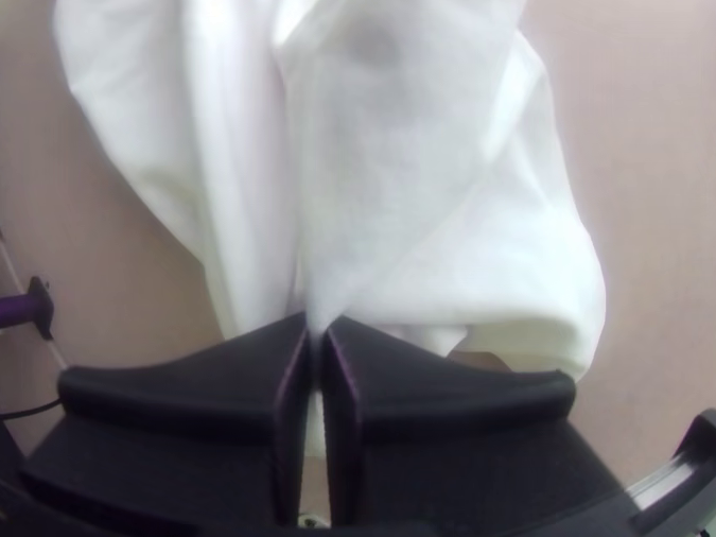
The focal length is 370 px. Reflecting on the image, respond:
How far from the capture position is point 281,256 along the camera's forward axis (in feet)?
0.428

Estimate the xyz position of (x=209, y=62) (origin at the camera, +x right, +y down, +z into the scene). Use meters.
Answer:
(-0.063, -0.088, 0.129)

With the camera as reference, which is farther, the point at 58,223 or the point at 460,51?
the point at 58,223

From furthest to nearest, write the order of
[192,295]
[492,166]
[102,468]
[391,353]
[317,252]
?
1. [192,295]
2. [492,166]
3. [317,252]
4. [391,353]
5. [102,468]

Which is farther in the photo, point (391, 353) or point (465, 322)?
point (465, 322)

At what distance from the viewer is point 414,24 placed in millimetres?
128

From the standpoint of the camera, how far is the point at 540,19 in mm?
137

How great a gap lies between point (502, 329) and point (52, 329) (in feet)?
1.217

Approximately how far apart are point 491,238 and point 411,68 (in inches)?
2.98

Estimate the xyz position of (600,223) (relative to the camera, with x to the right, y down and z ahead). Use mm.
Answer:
(120, -18, 149)

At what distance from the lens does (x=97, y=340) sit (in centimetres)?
23.8

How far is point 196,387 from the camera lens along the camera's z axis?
0.143 feet

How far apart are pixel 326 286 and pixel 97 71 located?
7.71 inches

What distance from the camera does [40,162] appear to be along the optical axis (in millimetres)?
233

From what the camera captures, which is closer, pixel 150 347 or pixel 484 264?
pixel 484 264

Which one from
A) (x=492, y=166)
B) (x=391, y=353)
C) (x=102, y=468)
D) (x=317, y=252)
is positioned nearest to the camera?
(x=102, y=468)

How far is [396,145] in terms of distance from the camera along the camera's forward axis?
124 millimetres

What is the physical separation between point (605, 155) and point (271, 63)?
0.540ft

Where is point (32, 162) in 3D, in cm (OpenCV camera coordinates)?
(-31.5, -9.3, 23.7)

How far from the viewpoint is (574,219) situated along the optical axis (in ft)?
0.488

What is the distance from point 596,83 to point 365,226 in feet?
0.469

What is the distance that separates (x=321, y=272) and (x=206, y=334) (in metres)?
0.129

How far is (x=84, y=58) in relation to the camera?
0.494 feet
